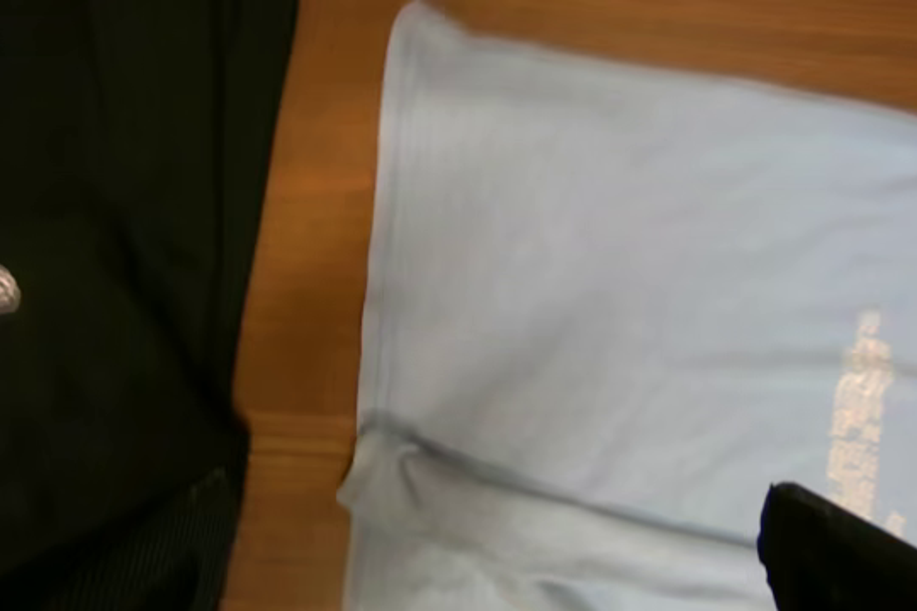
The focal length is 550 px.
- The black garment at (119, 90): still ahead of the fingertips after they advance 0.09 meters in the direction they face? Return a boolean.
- True
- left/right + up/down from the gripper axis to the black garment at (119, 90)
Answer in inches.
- 7.0 inches to the left, then 2.0 inches up
